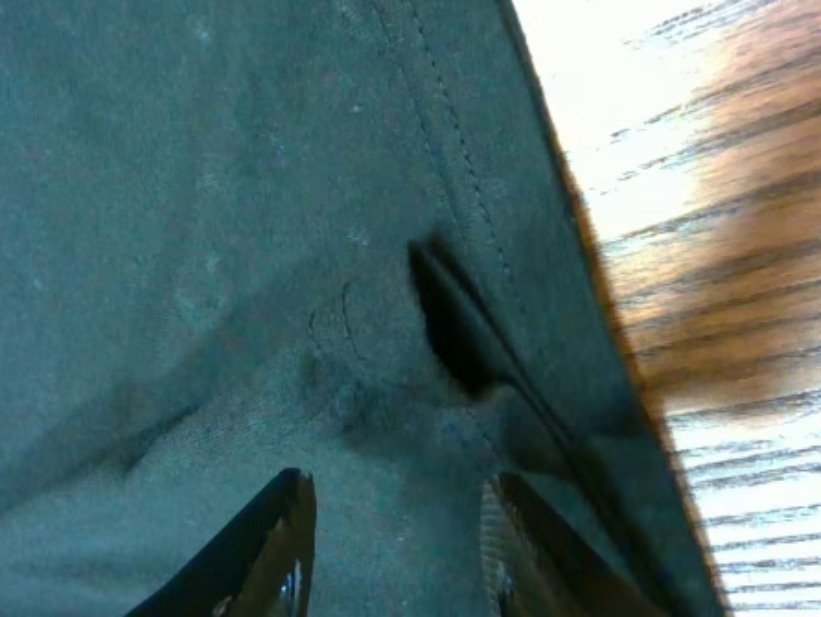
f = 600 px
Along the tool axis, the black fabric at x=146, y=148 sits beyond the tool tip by 0.056 m.
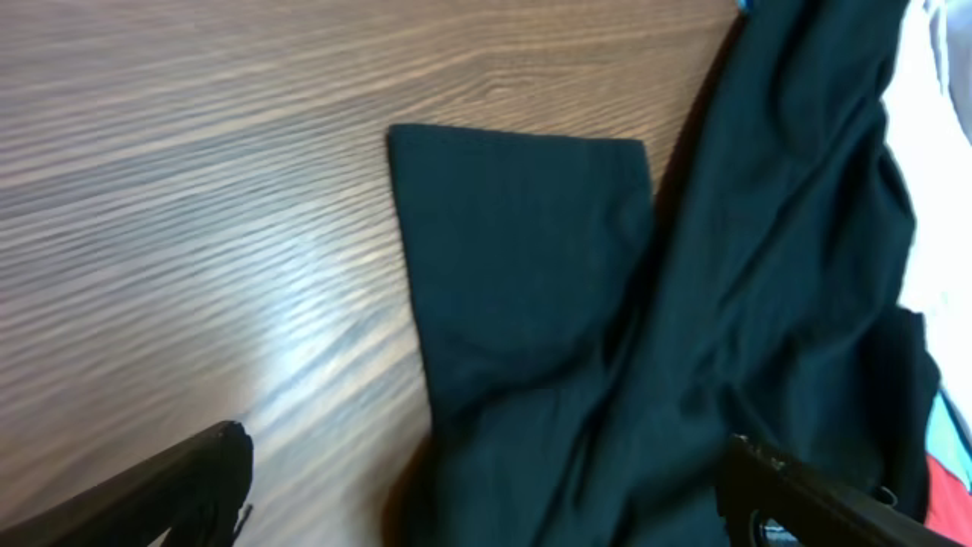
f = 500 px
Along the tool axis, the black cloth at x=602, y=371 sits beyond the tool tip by 0.150 m.
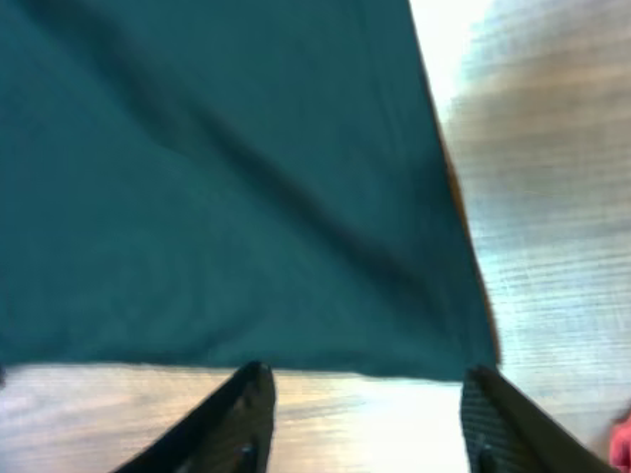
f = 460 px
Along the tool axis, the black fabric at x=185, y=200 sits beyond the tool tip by 0.147 m.
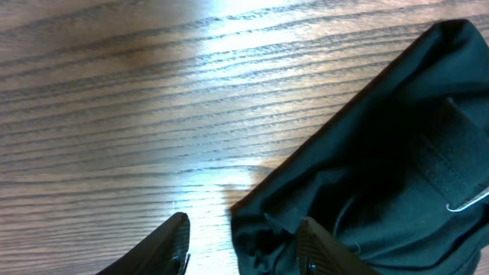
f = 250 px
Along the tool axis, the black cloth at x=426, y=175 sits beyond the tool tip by 0.045 m.
